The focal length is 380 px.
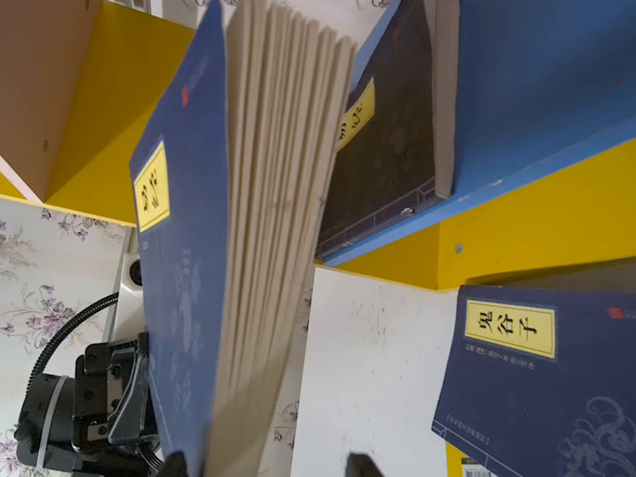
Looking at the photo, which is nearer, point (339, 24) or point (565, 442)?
point (565, 442)

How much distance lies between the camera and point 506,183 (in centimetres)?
19.3

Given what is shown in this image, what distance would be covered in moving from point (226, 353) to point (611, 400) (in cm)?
24.7

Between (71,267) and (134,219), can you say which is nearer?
(134,219)

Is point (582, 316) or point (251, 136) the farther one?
point (582, 316)

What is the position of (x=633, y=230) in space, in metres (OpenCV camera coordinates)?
(0.192, -0.004, 0.269)

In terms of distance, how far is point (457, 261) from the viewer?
1.346ft

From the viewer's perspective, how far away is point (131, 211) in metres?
0.325

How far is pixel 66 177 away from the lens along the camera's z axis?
309mm

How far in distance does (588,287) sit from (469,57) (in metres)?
0.174

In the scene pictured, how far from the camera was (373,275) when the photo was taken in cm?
40.3

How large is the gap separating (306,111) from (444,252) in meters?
0.373

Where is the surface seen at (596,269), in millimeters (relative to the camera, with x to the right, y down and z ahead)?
(186, 21, 291)

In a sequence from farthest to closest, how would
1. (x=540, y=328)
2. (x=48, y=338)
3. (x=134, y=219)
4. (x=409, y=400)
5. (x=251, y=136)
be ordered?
(x=48, y=338), (x=409, y=400), (x=134, y=219), (x=540, y=328), (x=251, y=136)

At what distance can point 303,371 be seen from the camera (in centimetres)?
82.9

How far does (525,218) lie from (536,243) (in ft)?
0.080

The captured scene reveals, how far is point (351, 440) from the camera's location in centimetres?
54.6

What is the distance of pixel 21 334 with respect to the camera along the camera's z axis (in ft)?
2.149

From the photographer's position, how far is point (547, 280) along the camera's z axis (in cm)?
32.3

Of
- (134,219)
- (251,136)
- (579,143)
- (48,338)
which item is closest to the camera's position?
(251,136)

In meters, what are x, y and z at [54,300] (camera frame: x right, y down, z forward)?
(-0.520, 0.114, 0.687)

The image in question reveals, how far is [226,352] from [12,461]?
83.5 cm

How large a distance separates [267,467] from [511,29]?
809mm
